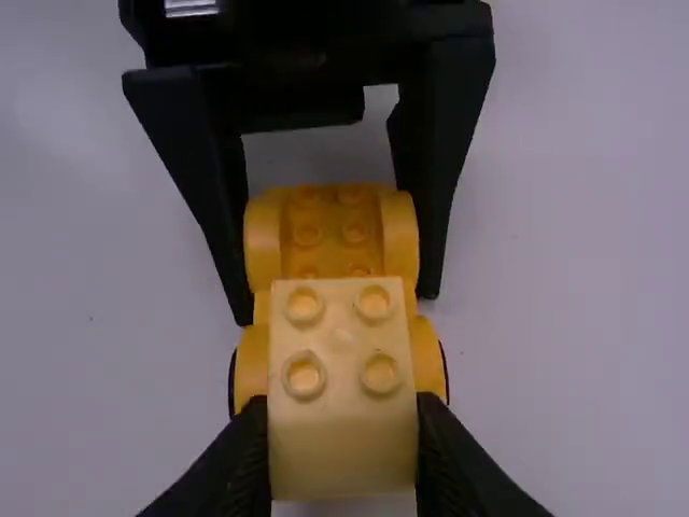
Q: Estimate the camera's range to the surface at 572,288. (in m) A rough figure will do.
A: Approximately 0.16 m
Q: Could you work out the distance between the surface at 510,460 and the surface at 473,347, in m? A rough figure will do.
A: Approximately 0.04 m
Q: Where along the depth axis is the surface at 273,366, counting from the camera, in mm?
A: Approximately 93 mm
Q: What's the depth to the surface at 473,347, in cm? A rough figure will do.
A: Approximately 15 cm
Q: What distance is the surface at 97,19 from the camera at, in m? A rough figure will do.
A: Approximately 0.26 m
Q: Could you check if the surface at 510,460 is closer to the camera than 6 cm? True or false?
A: False
